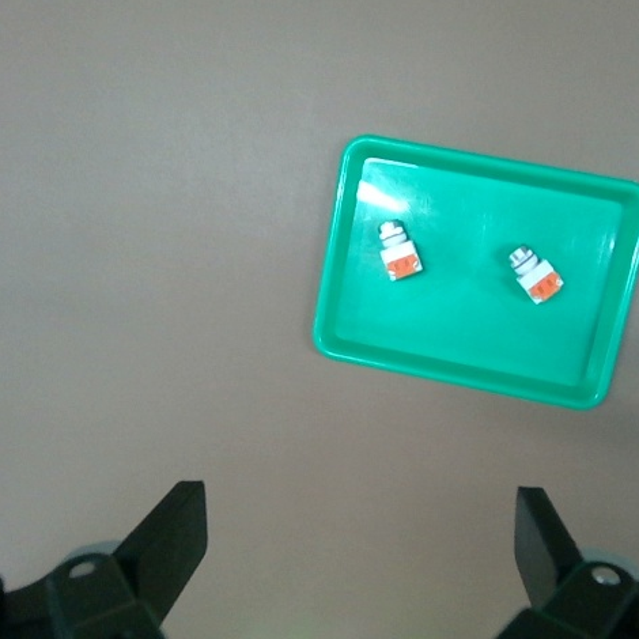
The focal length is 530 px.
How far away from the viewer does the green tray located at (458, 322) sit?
Approx. 61.3 centimeters
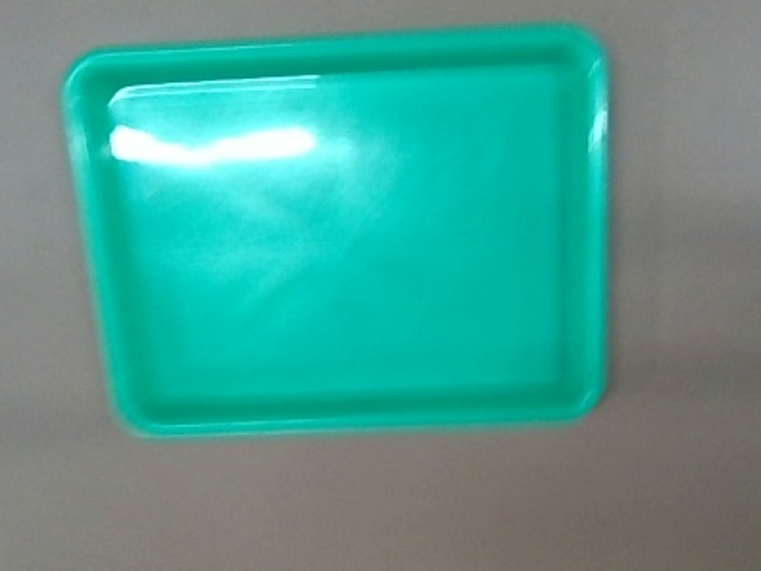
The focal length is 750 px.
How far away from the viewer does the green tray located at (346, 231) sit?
Approx. 50.3 centimeters
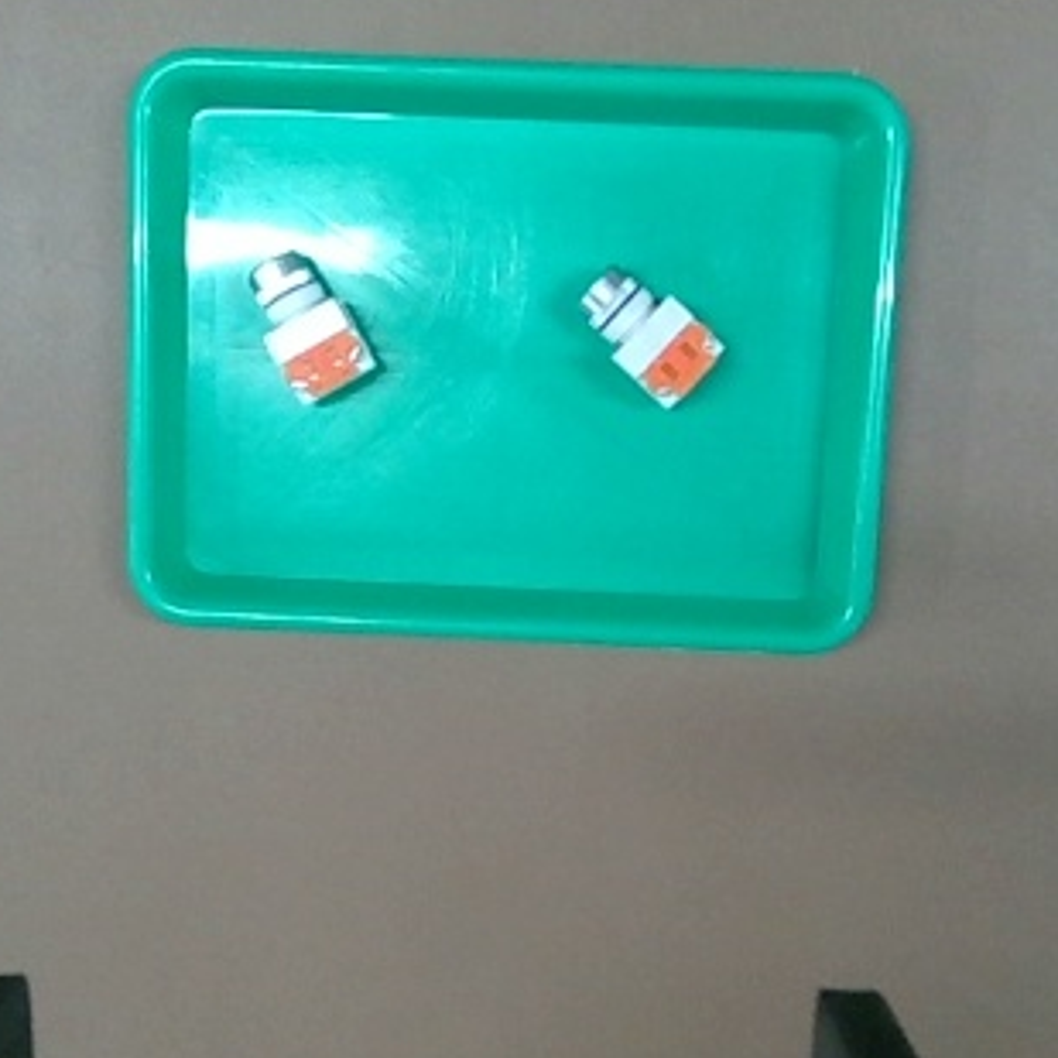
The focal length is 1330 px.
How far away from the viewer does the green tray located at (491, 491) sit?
Approx. 61.9 centimeters
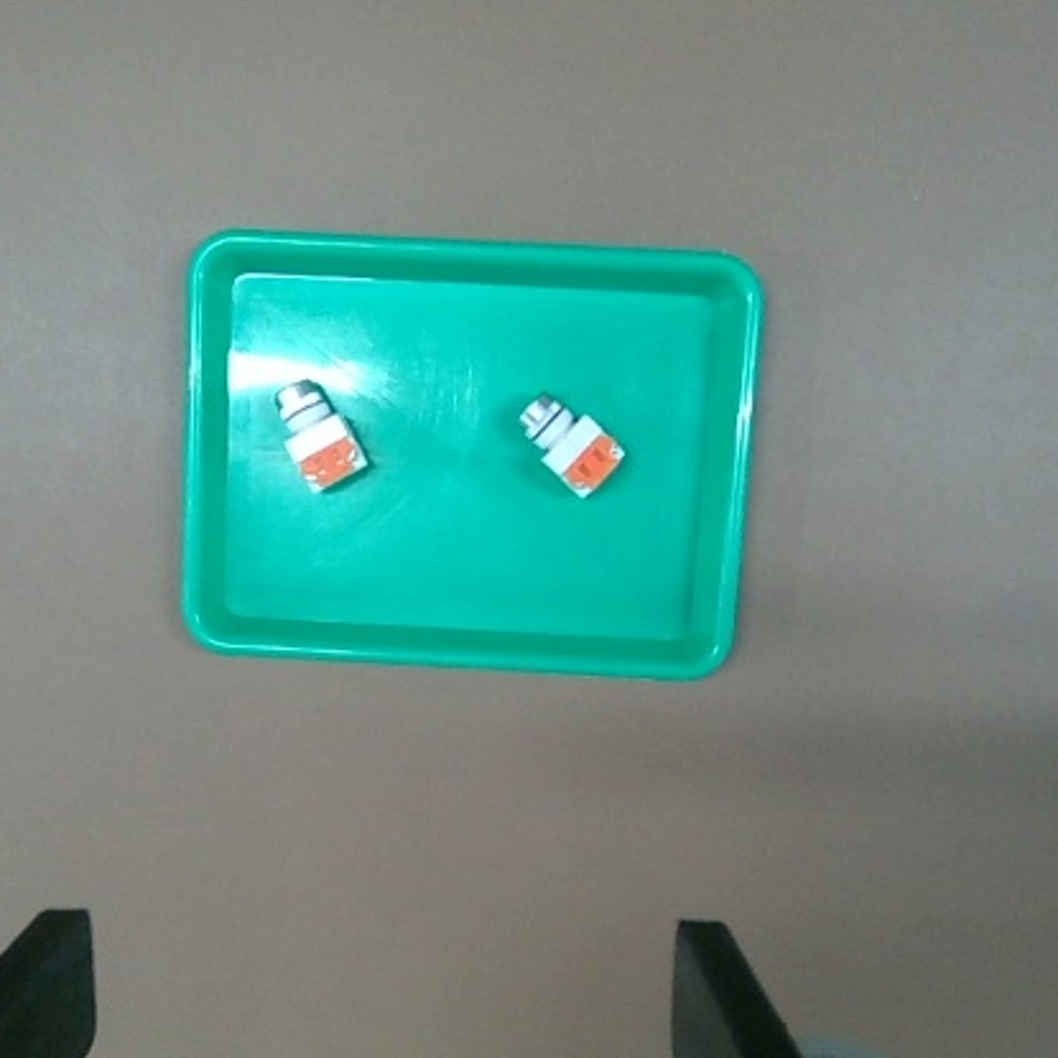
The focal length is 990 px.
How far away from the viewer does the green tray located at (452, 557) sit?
Approx. 62.3 centimeters
